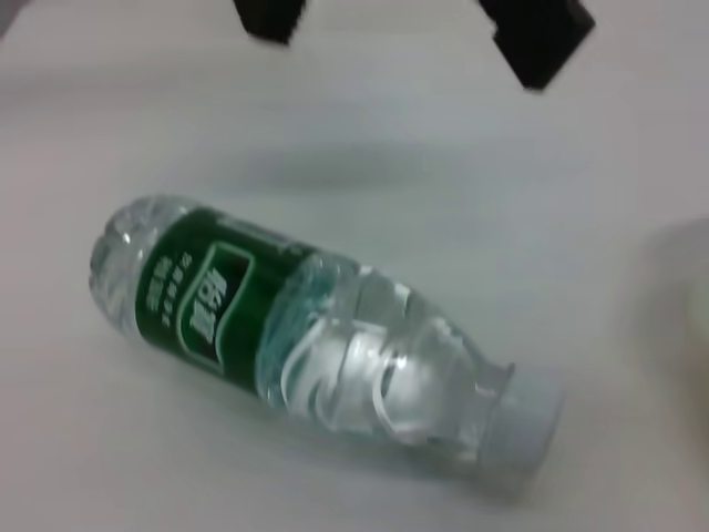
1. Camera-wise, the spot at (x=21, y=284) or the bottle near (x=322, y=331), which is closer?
The bottle near (x=322, y=331)
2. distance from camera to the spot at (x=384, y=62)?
About 0.496 m
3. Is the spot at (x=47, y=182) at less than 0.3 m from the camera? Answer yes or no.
No
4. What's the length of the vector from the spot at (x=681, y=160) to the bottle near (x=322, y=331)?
About 0.281 m
